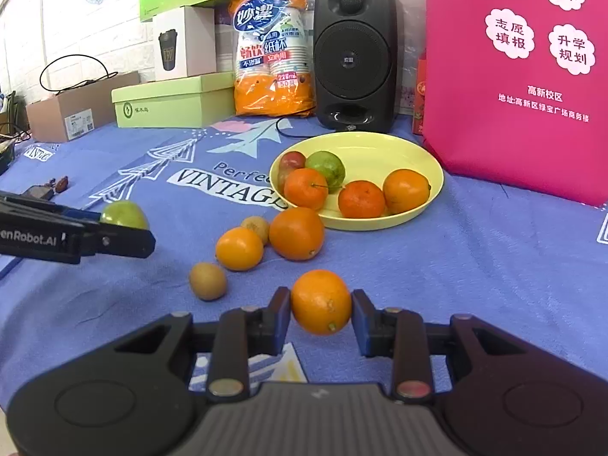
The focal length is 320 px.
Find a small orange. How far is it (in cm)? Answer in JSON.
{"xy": [240, 247], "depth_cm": 23.0}
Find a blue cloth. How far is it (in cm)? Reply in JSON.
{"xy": [564, 275], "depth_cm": 20.9}
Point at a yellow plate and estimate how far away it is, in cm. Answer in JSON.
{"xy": [369, 156], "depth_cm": 39.2}
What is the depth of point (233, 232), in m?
0.237
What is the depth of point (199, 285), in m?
0.201
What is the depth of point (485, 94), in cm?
31.5
